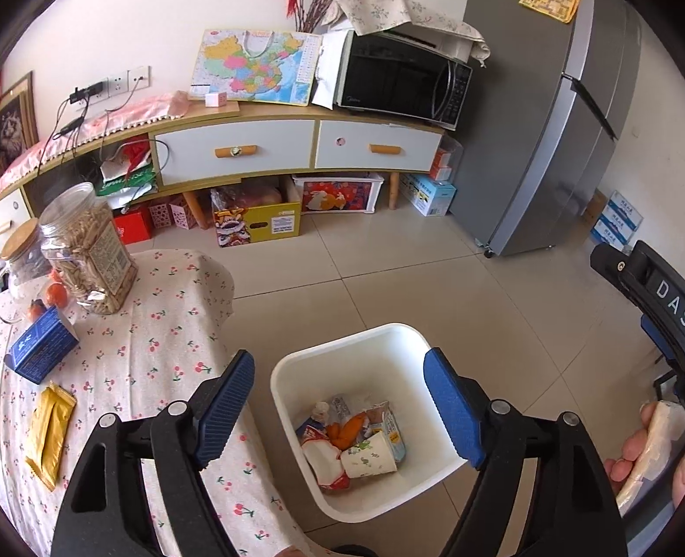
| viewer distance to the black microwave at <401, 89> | 66 cm. |
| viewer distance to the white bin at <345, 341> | 35 cm. |
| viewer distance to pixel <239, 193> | 84 cm. |
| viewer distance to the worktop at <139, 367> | 22 cm. |
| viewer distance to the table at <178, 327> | 27 cm. |
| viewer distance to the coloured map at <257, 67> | 65 cm. |
